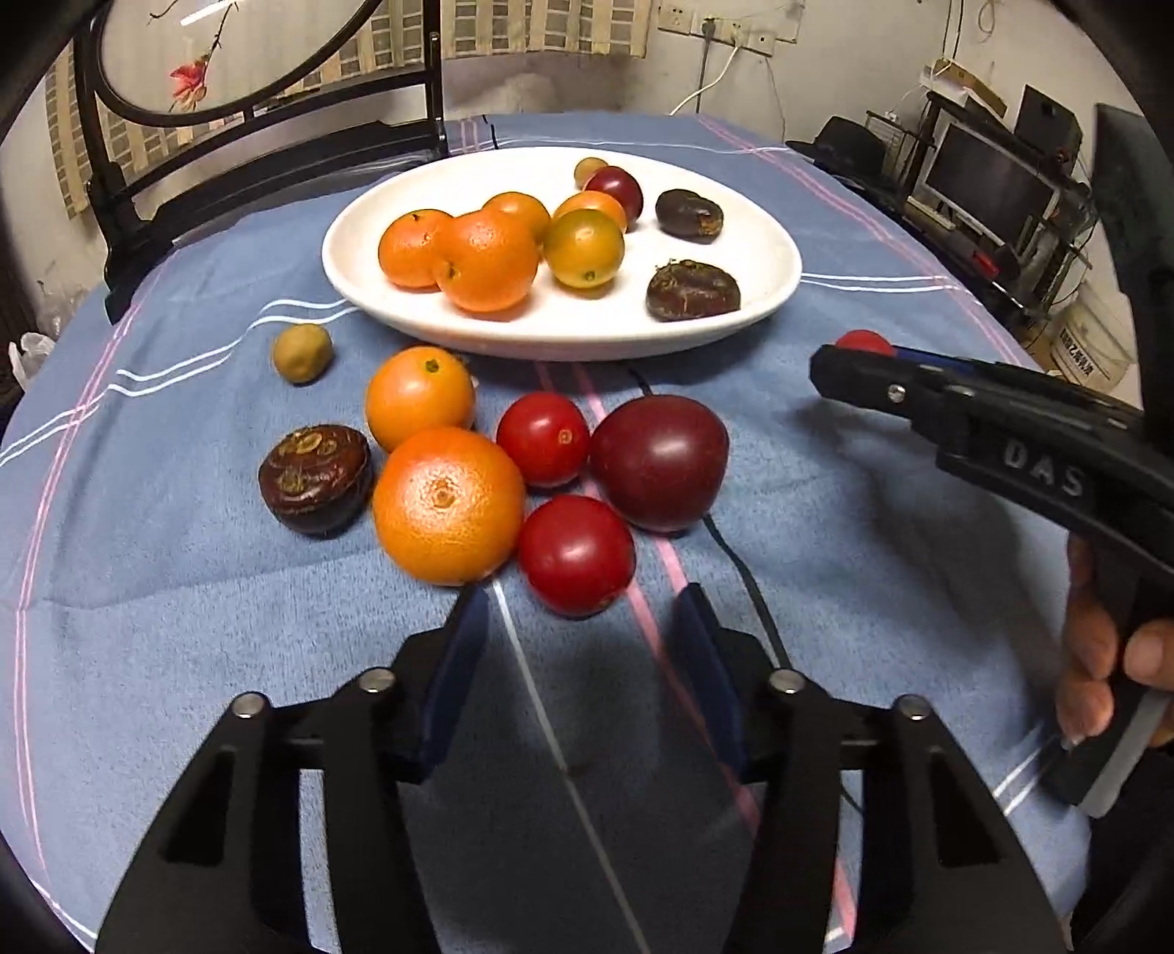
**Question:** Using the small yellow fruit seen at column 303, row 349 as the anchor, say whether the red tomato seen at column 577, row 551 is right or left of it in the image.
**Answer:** right

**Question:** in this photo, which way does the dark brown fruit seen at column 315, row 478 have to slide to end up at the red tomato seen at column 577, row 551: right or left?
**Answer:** right

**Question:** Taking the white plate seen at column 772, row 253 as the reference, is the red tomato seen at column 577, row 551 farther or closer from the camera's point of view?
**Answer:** closer

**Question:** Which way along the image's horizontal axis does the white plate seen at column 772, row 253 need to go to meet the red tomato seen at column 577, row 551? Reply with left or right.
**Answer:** left

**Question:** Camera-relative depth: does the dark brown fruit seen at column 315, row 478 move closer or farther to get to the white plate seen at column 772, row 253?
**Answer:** farther

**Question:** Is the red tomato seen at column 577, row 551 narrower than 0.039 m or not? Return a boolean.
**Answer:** true

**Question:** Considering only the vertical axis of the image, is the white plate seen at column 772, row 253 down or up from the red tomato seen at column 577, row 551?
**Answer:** up

